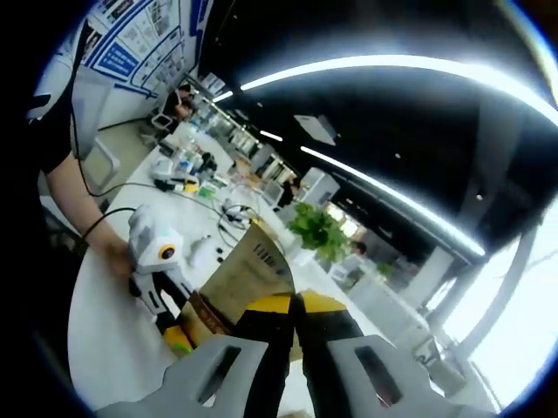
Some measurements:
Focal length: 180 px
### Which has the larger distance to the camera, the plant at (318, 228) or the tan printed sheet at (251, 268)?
The plant.

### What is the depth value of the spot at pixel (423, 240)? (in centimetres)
432.2 centimetres.

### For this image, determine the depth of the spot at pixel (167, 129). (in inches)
99.8 inches.

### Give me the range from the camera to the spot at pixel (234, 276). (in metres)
0.140 metres.

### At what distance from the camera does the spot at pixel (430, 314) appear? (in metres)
3.310 metres.

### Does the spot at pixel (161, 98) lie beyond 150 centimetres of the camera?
Yes.

